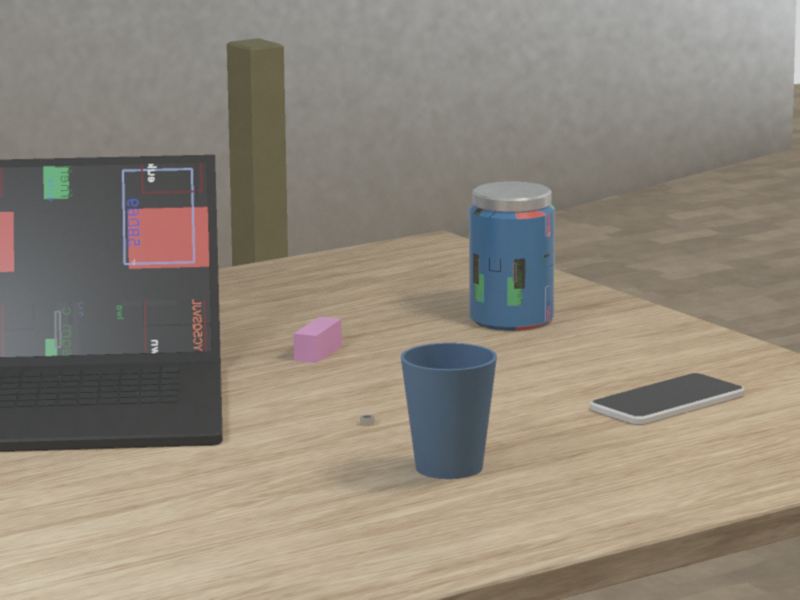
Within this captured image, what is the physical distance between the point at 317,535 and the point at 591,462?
0.973 feet

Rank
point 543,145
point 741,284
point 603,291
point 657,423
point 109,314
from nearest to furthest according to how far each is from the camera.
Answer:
point 657,423 < point 109,314 < point 603,291 < point 741,284 < point 543,145

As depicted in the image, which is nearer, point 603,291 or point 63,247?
point 63,247

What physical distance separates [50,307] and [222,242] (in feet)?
12.275

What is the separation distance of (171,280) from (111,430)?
0.872 feet

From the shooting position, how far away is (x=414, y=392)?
2372 millimetres

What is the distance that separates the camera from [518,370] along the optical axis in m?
2.699

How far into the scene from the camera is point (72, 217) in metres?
2.724

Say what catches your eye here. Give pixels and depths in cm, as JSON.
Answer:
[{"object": "block", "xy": [317, 339], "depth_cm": 272.5}, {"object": "phone", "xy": [667, 398], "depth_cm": 258.0}]

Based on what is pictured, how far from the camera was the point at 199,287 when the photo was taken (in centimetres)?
271.4

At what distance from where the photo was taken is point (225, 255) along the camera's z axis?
6.453 m

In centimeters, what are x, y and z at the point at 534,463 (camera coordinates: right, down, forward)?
(11.8, 14.4, 242.7)

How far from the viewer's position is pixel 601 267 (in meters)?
6.732

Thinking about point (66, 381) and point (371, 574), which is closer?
point (371, 574)

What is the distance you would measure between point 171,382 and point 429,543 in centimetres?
47.4

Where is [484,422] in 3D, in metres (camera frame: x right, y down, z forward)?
(0.073, 0.106, 2.387)

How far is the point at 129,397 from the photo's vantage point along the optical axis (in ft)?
8.477

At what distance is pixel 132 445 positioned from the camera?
247.5cm
